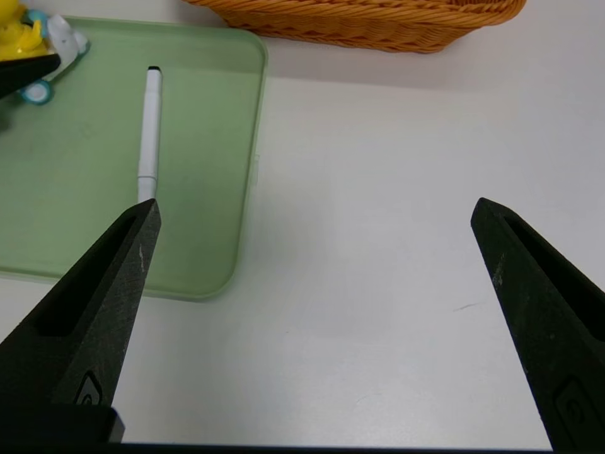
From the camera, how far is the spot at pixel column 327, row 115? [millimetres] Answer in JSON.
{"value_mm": 399}
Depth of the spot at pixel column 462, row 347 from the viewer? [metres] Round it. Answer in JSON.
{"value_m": 0.35}
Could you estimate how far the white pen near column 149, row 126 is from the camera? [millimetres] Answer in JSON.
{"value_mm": 376}
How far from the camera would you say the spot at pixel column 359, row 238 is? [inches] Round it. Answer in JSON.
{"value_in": 15}
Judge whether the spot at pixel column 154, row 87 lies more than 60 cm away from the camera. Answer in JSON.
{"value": false}
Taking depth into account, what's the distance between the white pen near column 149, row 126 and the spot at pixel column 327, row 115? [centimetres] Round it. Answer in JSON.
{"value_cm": 17}
